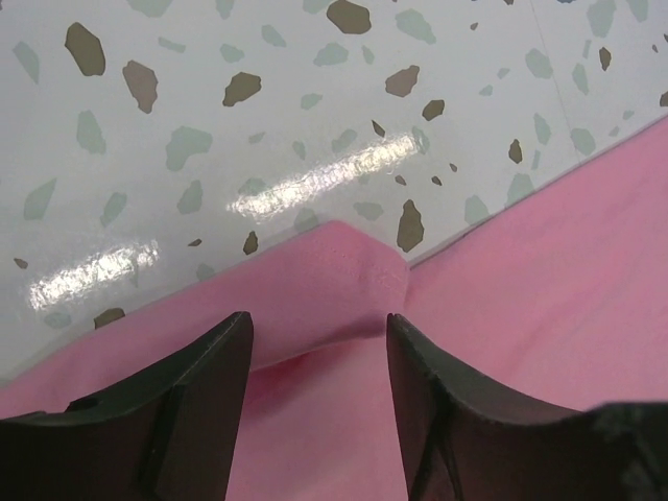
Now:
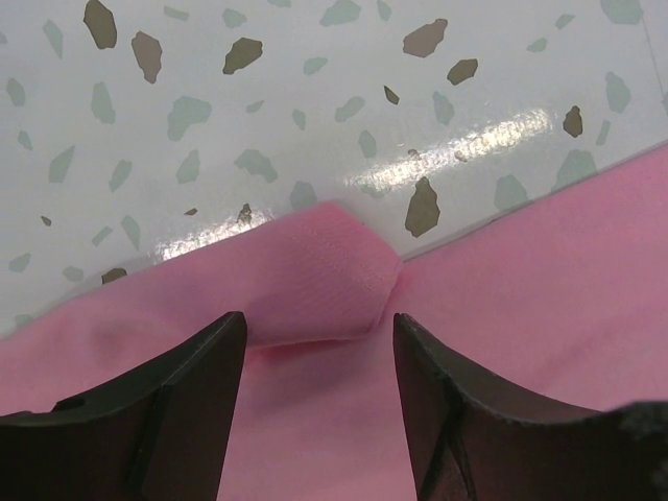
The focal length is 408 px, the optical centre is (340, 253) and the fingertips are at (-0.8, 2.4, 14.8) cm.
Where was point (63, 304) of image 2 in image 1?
[54, 355]
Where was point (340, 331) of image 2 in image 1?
[356, 332]
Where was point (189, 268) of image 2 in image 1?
[195, 300]
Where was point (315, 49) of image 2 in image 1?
[311, 86]
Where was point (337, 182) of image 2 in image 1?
[336, 207]
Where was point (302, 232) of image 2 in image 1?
[312, 249]
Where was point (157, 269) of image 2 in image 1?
[159, 305]
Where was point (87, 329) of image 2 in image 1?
[87, 372]
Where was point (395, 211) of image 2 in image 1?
[387, 230]
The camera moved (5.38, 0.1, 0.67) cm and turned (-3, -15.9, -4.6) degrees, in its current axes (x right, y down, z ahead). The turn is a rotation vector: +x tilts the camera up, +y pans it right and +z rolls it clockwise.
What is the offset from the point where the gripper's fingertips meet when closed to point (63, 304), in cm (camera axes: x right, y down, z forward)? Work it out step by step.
Match in image 1: (54, 355)
Lens distortion: small
Corrected for the turn = (54, 355) rotated by (3, 15.9, 4.6) degrees = (195, 305)
Parallax in x = 195 - 63 = 132 px
Pixels from centre = 195 - 340 = -145 px
Depth = (focal length * move right - pixels from centre * move ahead) / parallax = (408 * 5.38 - (-145) * 0.67) / 132 = (2195.04 - (-97.15)) / 132 = 2292.19 / 132 = 17.4 cm
Right of the camera: about -12.0 cm
Down from the camera: about 2.2 cm
Offset = (right, down, depth) - fingertips = (-12.0, 2.2, 17.4) - (-0.8, 2.4, 14.8) = (-11.2, -0.2, 2.6) cm
If I closed now, would that point be between the fingertips? no
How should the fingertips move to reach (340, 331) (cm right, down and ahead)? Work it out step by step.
Match in image 1: (356, 332)
Lens distortion: small
Corrected for the turn = (356, 332) rotated by (3, 15.9, 4.6) degrees = (467, 319)
Parallax in x = 467 - 340 = 127 px
Pixels from centre = 467 - 340 = 127 px
Depth = (focal length * move right - pixels from centre * move ahead) / parallax = (408 * 5.38 - 127 * 0.67) / 127 = (2195.04 - 85.09) / 127 = 2109.95 / 127 = 16.6 cm
Right of the camera = (x - centre x) * depth / focal length = (340 - 340) * 16.6 / 408 = 0.0 cm
Down from the camera = (y - centre y) * depth / focal length = (331 - 253) * 16.6 / 408 = 3.2 cm
Offset = (right, down, depth) - fingertips = (0.0, 3.2, 16.6) - (-0.8, 2.4, 14.8) = (0.8, 0.8, 1.8) cm
If I closed now, would that point be between the fingertips? maybe
